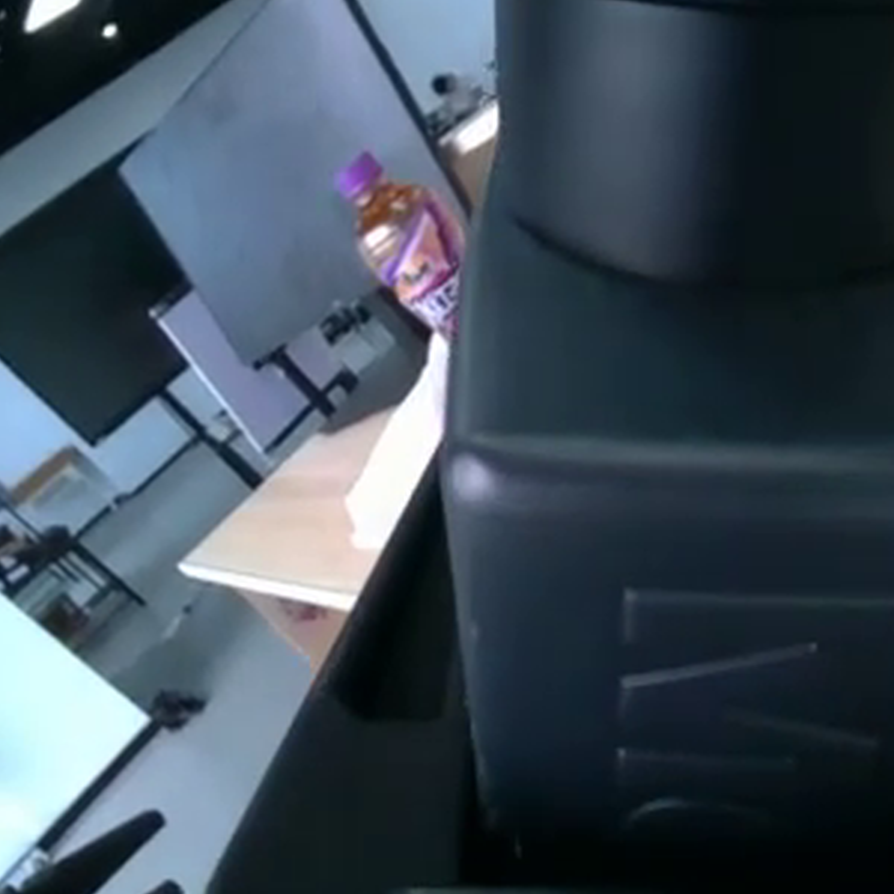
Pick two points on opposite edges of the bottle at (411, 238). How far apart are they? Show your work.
True span ≈ 6.3 cm
Opposite edges: (376, 274), (444, 206)
Apparent span = √((444 − 376)² + (274 − 206)²) = 96 px
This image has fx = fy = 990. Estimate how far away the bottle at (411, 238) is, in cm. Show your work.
Distance = focal length × true span ÷ apparent span = 990 × 6.3 ÷ 96 = 65.0 cm
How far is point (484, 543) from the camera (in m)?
0.056
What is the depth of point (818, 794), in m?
0.069
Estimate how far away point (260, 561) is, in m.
0.930
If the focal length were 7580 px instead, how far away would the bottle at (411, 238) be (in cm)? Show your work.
Distance = focal length × true span ÷ apparent span = 7580 × 6.3 ÷ 96 = 497.4 cm
